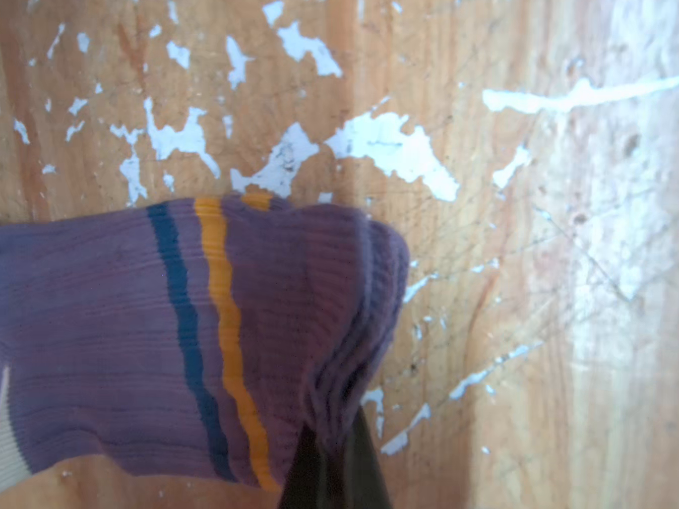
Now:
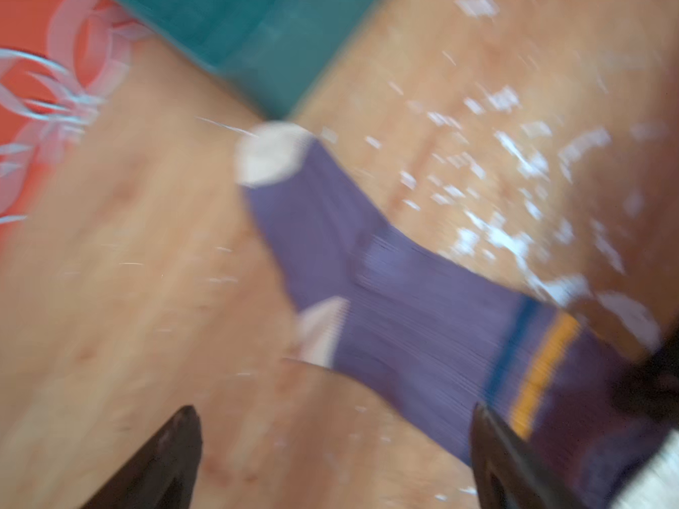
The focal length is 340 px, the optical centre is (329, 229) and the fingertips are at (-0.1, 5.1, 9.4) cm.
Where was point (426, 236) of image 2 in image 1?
[89, 206]
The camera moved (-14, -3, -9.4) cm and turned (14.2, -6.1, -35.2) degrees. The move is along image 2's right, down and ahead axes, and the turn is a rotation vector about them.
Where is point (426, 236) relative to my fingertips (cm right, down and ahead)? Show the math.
In image 1: (89, 206)
Lens distortion: small
Corrected for the turn = (89, 206) rotated by (-14.2, 6.1, 35.2) degrees = (172, 172)
Shift in x = 172 - 426 = -254 px
Pixels from centre = 172 - 329 = -157 px
Depth = (focal length · move right - pixels from centre · move ahead) / shift = (340 · (-14) - (-157) · (-9.4)) / (-254) = (-4760 - 1475.8) / (-254) = -6235.8 / (-254) = 24.6 cm
Right of the camera = (x - centre x) · depth / focal length = (426 - 329) · 24.6 / 340 = 7.0 cm
Down from the camera = (y - centre y) · depth / focal length = (236 - 229) · 24.6 / 340 = 0.5 cm
Offset = (right, down, depth) - fingertips = (7.0, 0.5, 24.6) - (-0.1, 5.1, 9.4) = (7.1, -4.6, 15.2) cm
Would closing now pinch that exact spot? no
